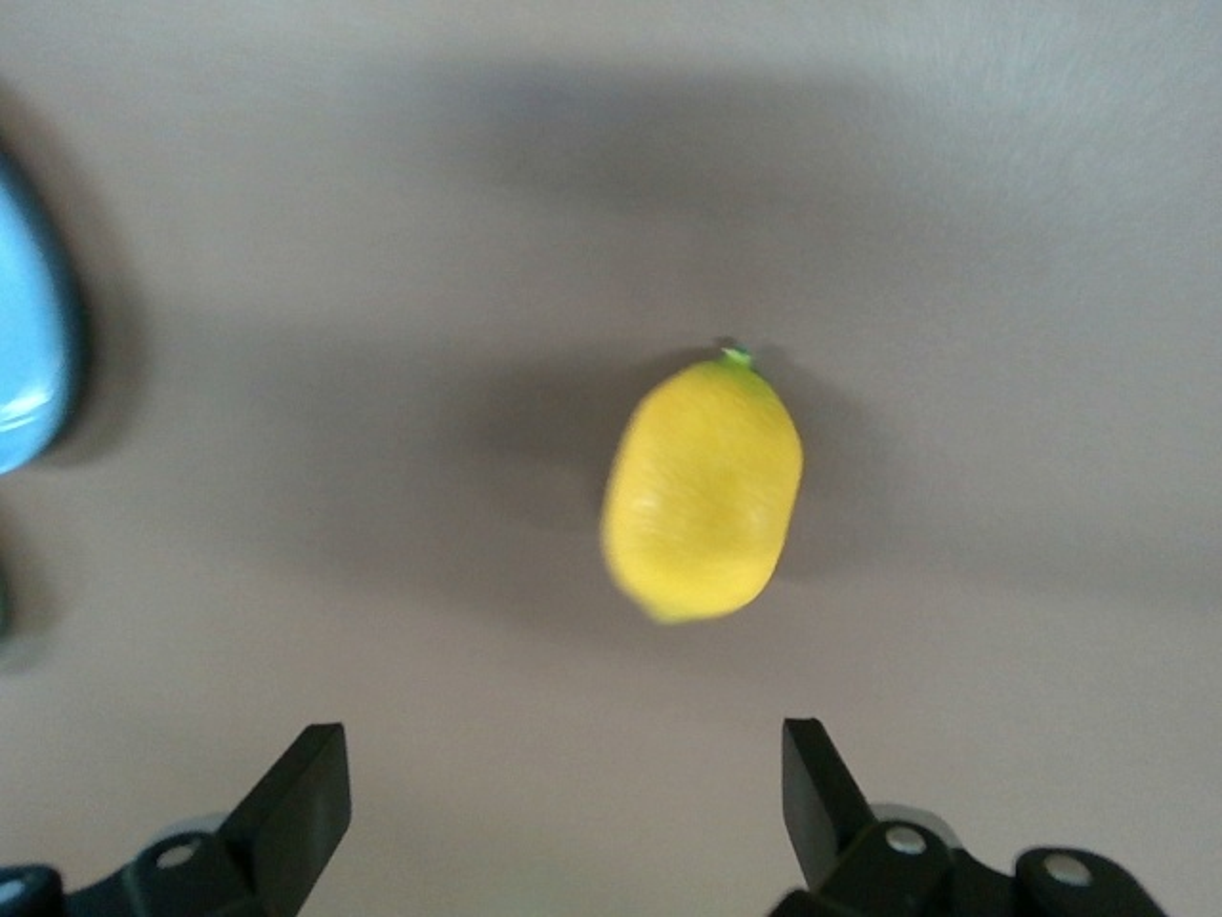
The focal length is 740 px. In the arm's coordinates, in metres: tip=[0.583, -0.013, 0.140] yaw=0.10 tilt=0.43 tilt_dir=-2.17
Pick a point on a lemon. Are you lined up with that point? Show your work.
Lemon: pixel (701, 491)
Spot straight below the gripper: (656, 529)
Gap right in the image ≈ 0.013 m
Gap up in the image ≈ 0.014 m
Image right, in the arm's axes = (cos(yaw), sin(yaw)) = (cos(0.10), sin(0.10)) = (0.995, 0.100)
Image up, in the arm's axes = (-sin(yaw), cos(yaw)) = (-0.100, 0.995)
Move = gap right × image right + gap up × image up = 0.013 × (0.995, 0.100) + 0.014 × (-0.100, 0.995) = (0.012, 0.015) m
New position = tip + move = (0.583, -0.013) + (0.012, 0.015) = (0.595, 0.002) m
Length of the move = √(0.012² + 0.015²) = 0.019 m
Lined up (within 0.02 m)? 0.019 < 0.02, so yes
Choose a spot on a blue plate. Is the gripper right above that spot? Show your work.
Blue plate: pixel (27, 325)
Spot straight below the gripper: (656, 529)
Gap right in the image ≈ -0.304 m
Gap up in the image ≈ 0.041 m
Image right, in the arm's axes = (cos(yaw), sin(yaw)) = (cos(0.10), sin(0.10)) = (0.995, 0.100)
Image up, in the arm's axes = (-sin(yaw), cos(yaw)) = (-0.100, 0.995)
Move = gap right × image right + gap up × image up = -0.304 × (0.995, 0.100) + 0.041 × (-0.100, 0.995) = (-0.307, 0.010) m
New position = tip + move = (0.583, -0.013) + (-0.307, 0.010) = (0.276, -0.003) m
Length of the move = √((-0.307)² + 0.010²) = 0.307 m
Lined up (within 0.02 m)? 0.307 ≥ 0.02, so no
